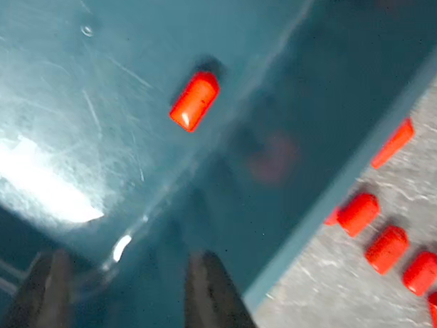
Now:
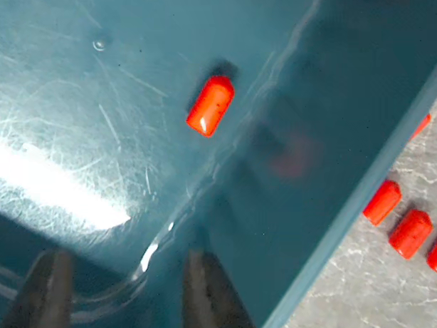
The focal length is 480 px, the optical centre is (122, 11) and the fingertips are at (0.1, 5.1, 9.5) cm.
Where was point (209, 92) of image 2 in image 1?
[194, 87]
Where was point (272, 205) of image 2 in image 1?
[246, 205]
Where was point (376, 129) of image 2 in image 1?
[350, 135]
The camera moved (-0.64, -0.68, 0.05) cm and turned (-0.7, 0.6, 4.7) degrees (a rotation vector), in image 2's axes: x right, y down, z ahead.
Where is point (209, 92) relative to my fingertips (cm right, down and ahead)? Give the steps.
Match in image 1: (194, 87)
Lens distortion: small
Without the rotation = (194, 87) rotated by (0.7, -0.6, -4.7) degrees = (194, 75)
Disparity in y = 75 - 92 = -17 px
Pixels from centre = 75 - 11 = 64 px
Depth = (focal length · move down - pixels from centre · move ahead) / disparity = (480 · (-0.68) - 64 · 0.05) / (-17) = (-326.4 - 3.2) / (-17) = -329.6 / (-17) = 19.4 cm
Right of the camera ≈ 3.5 cm
Down from the camera ≈ 3.0 cm
From the fingertips = (right, down, depth) - fingertips = (3.5, 3.0, 19.4) - (0.1, 5.1, 9.5) = (3.4, -2.1, 9.9) cm
Is that point where the fingertips would close? no
